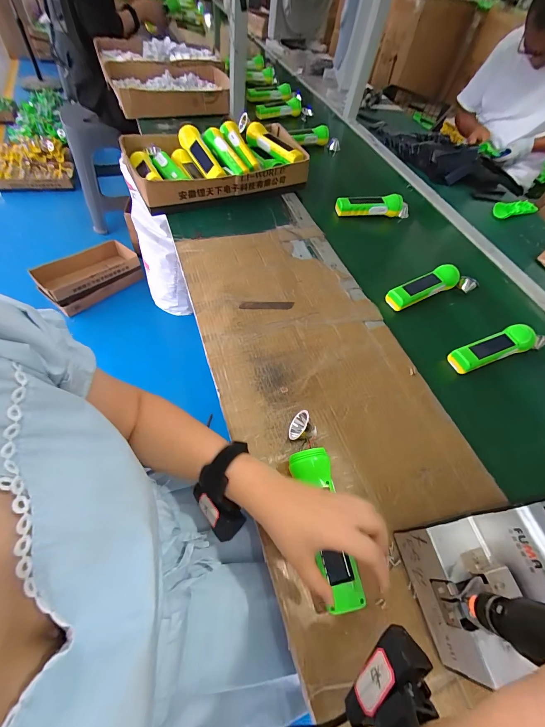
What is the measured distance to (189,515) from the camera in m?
0.39

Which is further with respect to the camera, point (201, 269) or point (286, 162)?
point (286, 162)

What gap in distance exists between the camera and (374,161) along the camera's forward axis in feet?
3.32

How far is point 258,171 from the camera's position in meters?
0.67

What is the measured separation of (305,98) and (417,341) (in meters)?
1.25

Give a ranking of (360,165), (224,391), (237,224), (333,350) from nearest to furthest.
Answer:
(224,391) < (333,350) < (237,224) < (360,165)

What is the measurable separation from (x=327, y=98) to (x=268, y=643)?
180.7cm

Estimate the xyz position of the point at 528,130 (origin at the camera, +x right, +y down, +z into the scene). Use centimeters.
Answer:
(106.8, -97.0, 124.1)

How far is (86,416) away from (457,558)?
0.37 m

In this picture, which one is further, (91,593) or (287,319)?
(287,319)

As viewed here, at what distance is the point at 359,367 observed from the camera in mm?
508

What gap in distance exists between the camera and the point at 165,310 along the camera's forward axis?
1395 millimetres

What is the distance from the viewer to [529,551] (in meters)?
0.26

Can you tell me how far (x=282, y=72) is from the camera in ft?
5.09

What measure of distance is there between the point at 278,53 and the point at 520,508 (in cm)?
204.7

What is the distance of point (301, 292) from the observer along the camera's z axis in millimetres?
578

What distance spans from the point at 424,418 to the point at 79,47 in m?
1.70

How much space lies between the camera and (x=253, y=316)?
0.54 m

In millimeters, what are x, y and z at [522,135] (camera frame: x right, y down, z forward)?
(1063, -969, 1267)

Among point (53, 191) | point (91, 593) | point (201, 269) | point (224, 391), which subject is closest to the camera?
point (91, 593)

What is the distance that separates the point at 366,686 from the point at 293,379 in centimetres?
33.8

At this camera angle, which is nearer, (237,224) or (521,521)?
(521,521)

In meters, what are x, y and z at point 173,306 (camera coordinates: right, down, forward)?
(-0.452, -0.261, 1.362)
